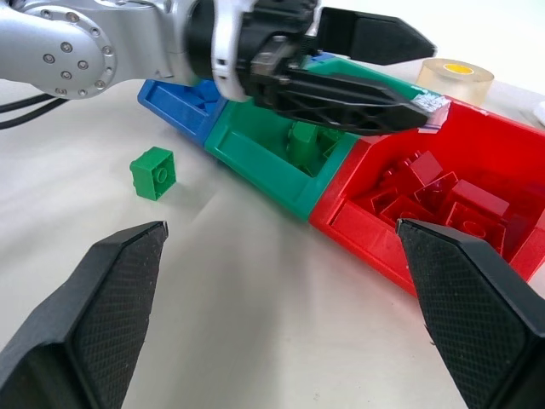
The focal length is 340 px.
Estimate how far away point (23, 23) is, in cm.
17.0
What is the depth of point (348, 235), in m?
0.229
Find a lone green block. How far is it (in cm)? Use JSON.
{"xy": [152, 173], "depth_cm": 25.9}
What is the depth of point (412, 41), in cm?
21.1
